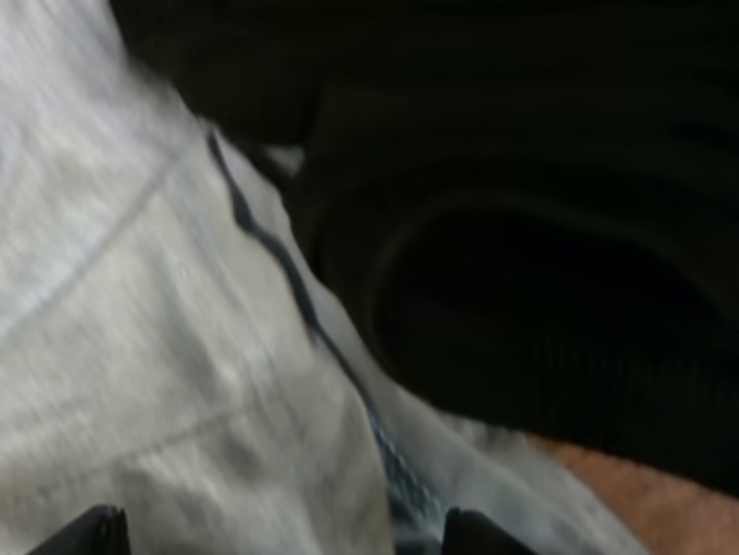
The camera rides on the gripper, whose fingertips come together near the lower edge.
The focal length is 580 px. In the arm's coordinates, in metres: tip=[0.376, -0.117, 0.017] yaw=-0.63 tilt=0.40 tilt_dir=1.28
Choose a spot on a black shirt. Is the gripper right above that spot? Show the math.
Black shirt: pixel (614, 234)
Spot straight below the gripper: (301, 486)
Error right in the image ≈ 0.054 m
Error up in the image ≈ 0.049 m
Image right, in the arm's axes = (cos(yaw), sin(yaw)) = (cos(-0.63), sin(-0.63)) = (0.808, -0.589)
Image up, in the arm's axes = (-sin(yaw), cos(yaw)) = (0.589, 0.808)
Move = error right · image right + error up · image up = 0.054 · (0.808, -0.589) + 0.049 · (0.589, 0.808) = (0.072, 0.008) m
Goal = tip + move = (0.376, -0.117) + (0.072, 0.008) = (0.448, -0.109) m
Distance to move = √(0.072² + 0.008²) = 0.072 m
Lined up (within 0.02 m)? 0.072 ≥ 0.02, so no
